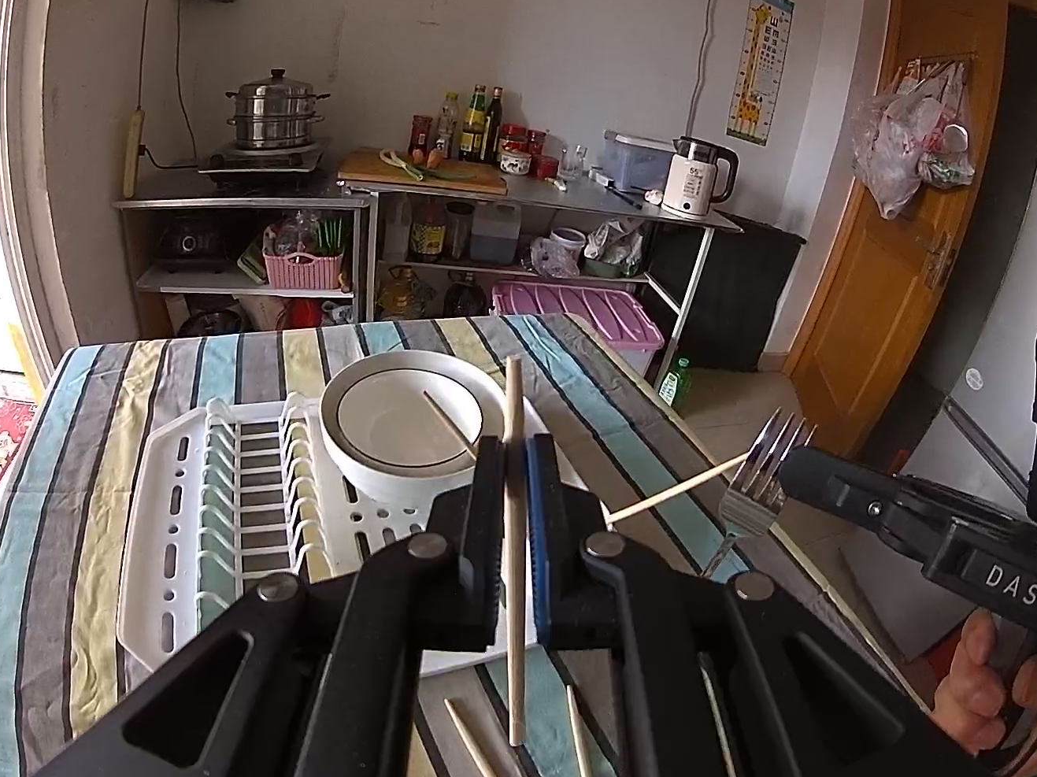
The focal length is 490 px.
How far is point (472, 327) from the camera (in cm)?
65.0
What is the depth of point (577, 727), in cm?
23.0
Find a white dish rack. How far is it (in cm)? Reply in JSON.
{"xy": [242, 495], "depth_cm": 34.3}
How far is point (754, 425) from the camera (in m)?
1.712
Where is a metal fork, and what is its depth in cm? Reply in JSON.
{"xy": [757, 491], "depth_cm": 15.5}
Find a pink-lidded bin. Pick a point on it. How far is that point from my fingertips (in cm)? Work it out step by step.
Where the fingertips would meet: pixel (511, 450), depth: about 13.1 cm
Pink-lidded bin: pixel (618, 317), depth: about 159.9 cm
Forward = object depth - fingertip depth = 159.9 - 13.1 = 146.8 cm
Right of the fingertips: about 35.6 cm
Down from the fingertips: about -5.7 cm
Distance = sqrt(forward^2 + right^2 + down^2) = sqrt(146.8^2 + 35.6^2 + (-5.7)^2) = 151.2 cm
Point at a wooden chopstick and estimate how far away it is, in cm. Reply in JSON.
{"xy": [464, 733], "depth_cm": 21.9}
